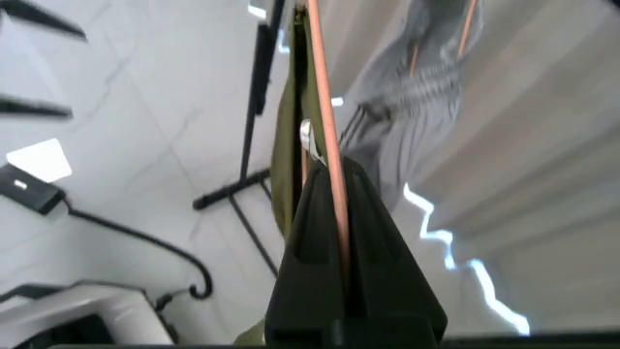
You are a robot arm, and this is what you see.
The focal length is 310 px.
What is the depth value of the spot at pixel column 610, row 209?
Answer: 32.5 in
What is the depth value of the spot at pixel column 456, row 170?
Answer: 46.5 in
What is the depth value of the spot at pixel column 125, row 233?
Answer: 42.7 in
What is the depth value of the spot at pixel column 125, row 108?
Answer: 51.8 in
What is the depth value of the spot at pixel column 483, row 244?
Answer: 48.0 in
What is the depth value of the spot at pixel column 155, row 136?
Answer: 50.8 in
